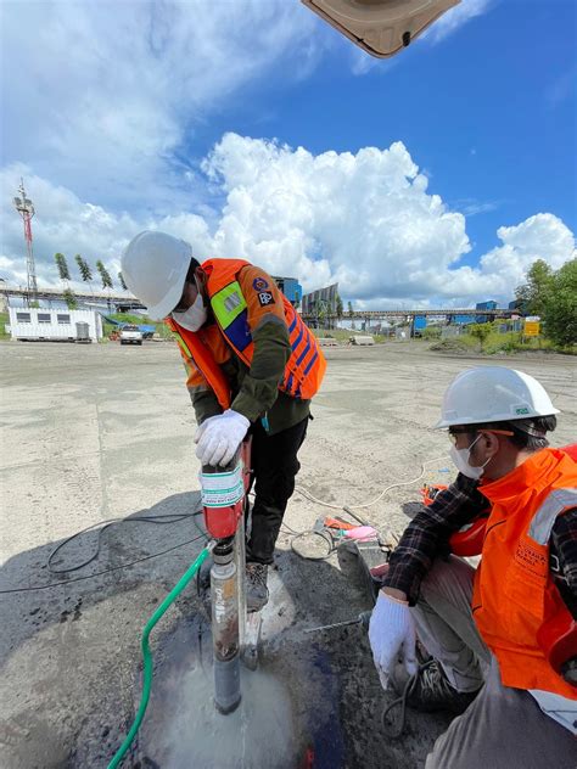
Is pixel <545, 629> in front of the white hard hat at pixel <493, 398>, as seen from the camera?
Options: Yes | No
Yes
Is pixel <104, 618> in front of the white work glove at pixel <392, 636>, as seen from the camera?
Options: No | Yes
No
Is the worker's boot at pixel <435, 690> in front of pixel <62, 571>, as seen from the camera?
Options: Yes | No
Yes
